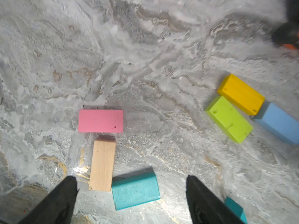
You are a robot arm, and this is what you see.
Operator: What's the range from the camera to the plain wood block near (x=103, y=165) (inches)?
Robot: roughly 7.5in
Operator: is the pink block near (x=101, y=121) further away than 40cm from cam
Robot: nope
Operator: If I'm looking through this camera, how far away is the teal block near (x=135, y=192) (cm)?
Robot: roughly 19.9cm
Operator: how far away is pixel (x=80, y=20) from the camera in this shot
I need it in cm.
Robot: roughly 20.7cm
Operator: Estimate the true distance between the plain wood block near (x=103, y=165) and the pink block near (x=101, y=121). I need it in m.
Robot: roughly 0.055m
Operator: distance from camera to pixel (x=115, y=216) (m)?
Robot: roughly 0.205m
